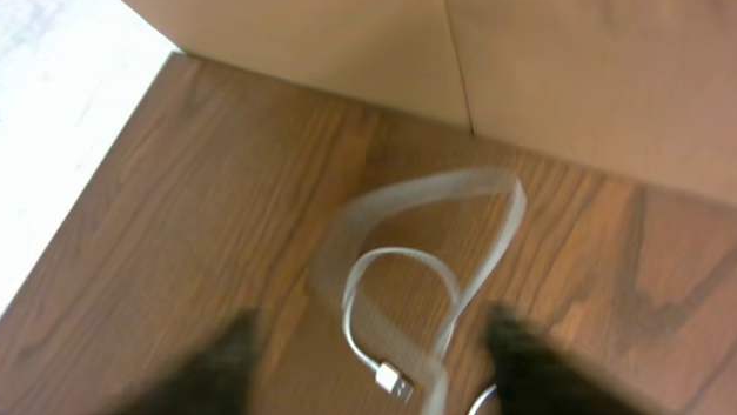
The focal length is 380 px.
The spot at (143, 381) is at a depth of 337 mm.
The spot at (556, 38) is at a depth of 178 mm.
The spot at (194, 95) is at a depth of 440 mm.
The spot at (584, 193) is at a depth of 265 mm.
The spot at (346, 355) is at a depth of 285 mm.
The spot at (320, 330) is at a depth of 298 mm.
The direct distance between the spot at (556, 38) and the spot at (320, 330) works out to 247 mm.
